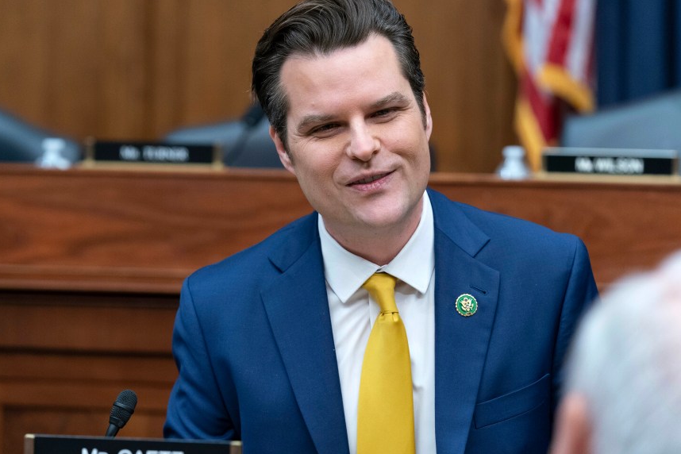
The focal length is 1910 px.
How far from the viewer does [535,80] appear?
8.40 metres

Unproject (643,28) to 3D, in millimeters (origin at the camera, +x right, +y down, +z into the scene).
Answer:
(1284, -840, 8093)

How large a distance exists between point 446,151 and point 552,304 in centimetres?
595

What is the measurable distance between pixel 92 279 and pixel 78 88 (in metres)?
4.72

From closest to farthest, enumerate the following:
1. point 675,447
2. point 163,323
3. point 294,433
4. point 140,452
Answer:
1. point 675,447
2. point 140,452
3. point 294,433
4. point 163,323

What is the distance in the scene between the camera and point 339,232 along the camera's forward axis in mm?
3436

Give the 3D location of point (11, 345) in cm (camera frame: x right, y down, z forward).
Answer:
(-84, 30, 488)

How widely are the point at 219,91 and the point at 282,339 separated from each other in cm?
610

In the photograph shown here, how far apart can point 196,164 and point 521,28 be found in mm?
3469

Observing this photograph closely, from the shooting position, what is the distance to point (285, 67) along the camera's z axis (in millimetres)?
3404

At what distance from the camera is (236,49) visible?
9.33 m

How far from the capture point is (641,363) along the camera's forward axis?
1.25 meters

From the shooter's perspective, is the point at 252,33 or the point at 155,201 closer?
the point at 155,201

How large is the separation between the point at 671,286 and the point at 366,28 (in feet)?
6.75

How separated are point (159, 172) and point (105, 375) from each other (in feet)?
1.93

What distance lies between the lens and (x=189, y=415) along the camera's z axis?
3450 mm

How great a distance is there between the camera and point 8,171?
16.9 feet

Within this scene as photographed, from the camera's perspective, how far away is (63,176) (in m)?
5.13

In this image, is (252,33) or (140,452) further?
(252,33)

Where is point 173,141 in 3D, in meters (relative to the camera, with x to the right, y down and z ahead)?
(-0.49, -0.25, 5.59)

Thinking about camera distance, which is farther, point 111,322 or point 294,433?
point 111,322

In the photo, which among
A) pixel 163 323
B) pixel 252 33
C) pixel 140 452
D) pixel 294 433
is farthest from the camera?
pixel 252 33

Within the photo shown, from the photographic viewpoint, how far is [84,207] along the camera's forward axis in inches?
202
